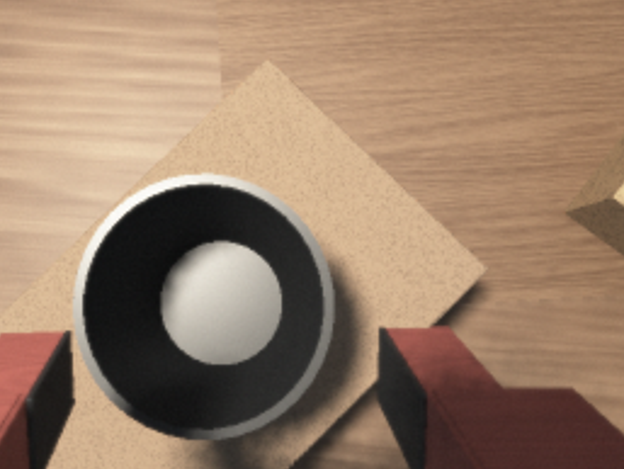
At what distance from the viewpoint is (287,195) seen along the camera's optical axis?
29.7 centimetres

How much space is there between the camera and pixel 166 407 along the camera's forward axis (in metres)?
0.22

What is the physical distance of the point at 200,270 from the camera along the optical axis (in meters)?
0.29

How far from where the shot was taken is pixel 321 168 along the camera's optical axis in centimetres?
29.8

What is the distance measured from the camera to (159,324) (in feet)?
0.91

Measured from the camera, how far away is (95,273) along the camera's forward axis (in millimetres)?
218

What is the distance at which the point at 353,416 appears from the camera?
353mm

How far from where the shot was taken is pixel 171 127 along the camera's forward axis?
36.1 cm

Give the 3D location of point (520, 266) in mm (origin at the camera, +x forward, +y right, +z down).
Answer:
(362, 98, 14)
